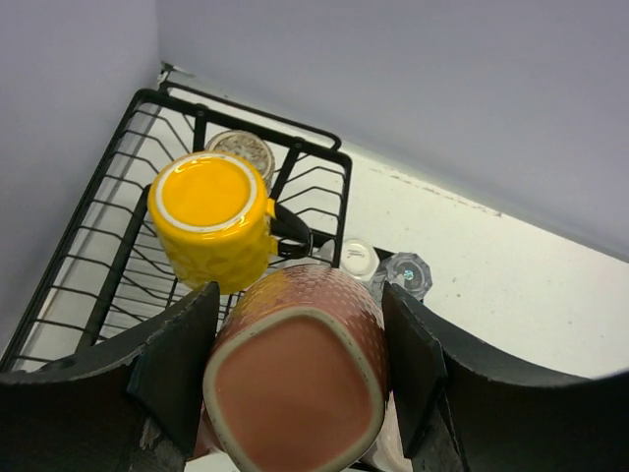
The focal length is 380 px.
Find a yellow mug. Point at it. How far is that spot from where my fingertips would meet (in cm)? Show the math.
Where the fingertips would meet: pixel (299, 302), depth ≈ 14.8 cm
Yellow mug: pixel (212, 211), depth ≈ 25.9 cm
Forward = object depth - fingertip depth = 25.9 - 14.8 = 11.1 cm
Right of the fingertips ≈ -6.5 cm
Down from the fingertips ≈ -4.3 cm
Total distance = √(forward² + right² + down²) = √(11.1² + (-6.5)² + (-4.3)²) = 13.6 cm
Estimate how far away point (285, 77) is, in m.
0.623
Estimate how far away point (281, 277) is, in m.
0.131
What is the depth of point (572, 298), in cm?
74.0
